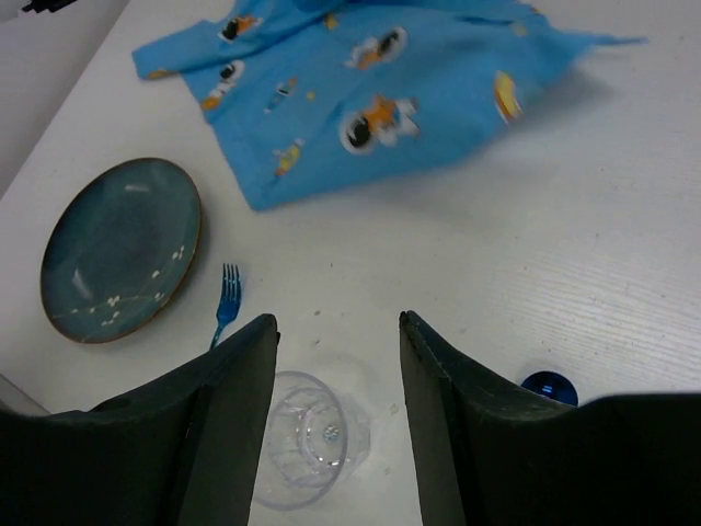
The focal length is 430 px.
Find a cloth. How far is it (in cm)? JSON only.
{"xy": [324, 95], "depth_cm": 47.6}
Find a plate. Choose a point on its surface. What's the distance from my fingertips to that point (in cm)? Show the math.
Where the fingertips would meet: at (337, 322), depth ≈ 14.9 cm
Plate: at (123, 243), depth ≈ 48.6 cm
Forward = object depth - fingertip depth = 48.6 - 14.9 = 33.7 cm
Right of the fingertips ≈ -25.4 cm
Down from the fingertips ≈ -4.4 cm
Straight-line distance = √(forward² + right² + down²) = √(33.7² + (-25.4)² + (-4.4)²) = 42.4 cm
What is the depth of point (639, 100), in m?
0.363
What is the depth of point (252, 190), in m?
0.465
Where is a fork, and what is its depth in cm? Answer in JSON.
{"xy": [230, 301], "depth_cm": 42.4}
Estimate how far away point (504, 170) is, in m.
0.381
